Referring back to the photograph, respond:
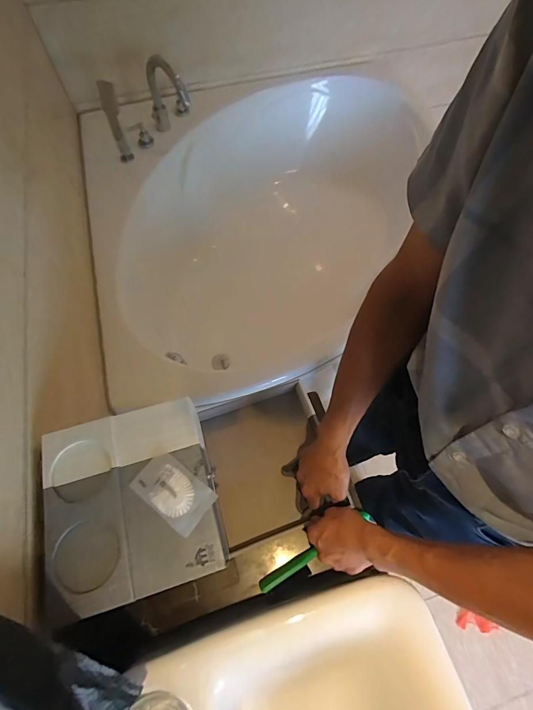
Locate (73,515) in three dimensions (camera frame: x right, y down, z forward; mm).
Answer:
(-268, 222, 477)

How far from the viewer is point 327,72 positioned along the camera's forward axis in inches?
56.47

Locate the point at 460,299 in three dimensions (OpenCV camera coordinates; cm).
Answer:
(15.6, -4.5, 27.7)

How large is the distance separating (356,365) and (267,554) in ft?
1.178

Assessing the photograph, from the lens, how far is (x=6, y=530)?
1.441 feet

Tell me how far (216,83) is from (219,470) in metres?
1.574

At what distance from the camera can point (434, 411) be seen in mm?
347

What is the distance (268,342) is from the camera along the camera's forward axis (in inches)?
77.88

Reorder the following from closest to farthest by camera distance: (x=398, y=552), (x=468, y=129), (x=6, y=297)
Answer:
(x=468, y=129) → (x=398, y=552) → (x=6, y=297)

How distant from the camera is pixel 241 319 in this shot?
74.06 inches

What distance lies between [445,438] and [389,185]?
185.5cm

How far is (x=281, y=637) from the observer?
1.520ft

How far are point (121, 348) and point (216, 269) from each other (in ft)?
1.985

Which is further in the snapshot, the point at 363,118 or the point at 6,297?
the point at 363,118

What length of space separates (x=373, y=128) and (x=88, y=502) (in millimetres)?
1920

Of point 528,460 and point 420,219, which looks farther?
point 420,219

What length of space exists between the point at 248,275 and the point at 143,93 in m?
0.872

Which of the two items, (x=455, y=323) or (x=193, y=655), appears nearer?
(x=455, y=323)

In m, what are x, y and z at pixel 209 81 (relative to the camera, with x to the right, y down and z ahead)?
(-0.232, -1.121, 1.409)

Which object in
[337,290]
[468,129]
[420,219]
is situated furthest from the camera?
[337,290]

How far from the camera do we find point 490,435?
0.957 feet

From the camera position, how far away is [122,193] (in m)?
1.309

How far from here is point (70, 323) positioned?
141.8 centimetres
